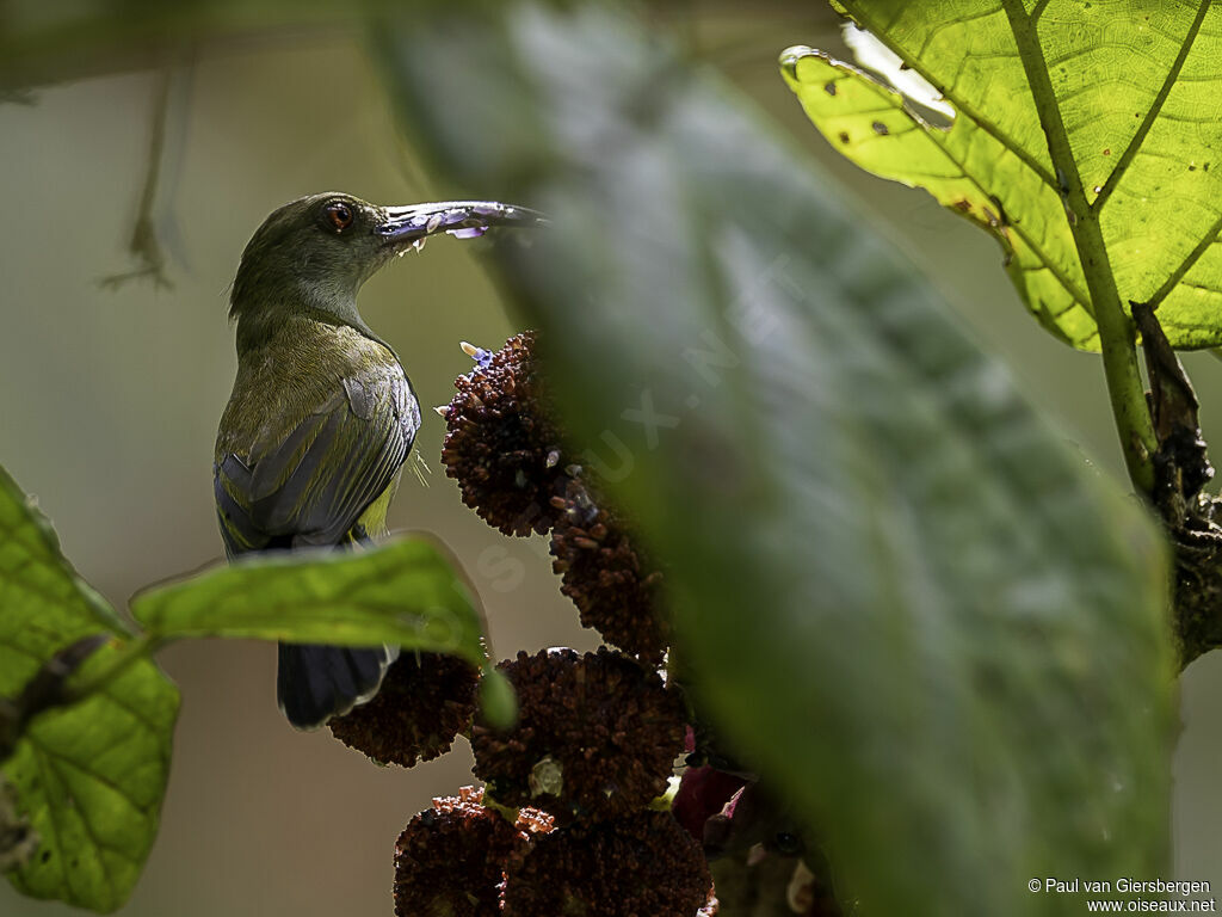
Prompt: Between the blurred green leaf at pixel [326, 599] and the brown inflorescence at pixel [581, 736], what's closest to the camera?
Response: It's the blurred green leaf.

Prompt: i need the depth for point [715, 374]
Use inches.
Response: The depth is 10.1 in.

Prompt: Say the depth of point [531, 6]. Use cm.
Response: Depth: 26.5 cm.

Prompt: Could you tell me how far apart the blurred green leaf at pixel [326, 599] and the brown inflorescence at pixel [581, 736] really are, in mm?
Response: Estimated: 84 mm.

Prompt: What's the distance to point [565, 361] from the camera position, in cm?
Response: About 25.1 cm.

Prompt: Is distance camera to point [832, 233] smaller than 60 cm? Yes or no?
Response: yes

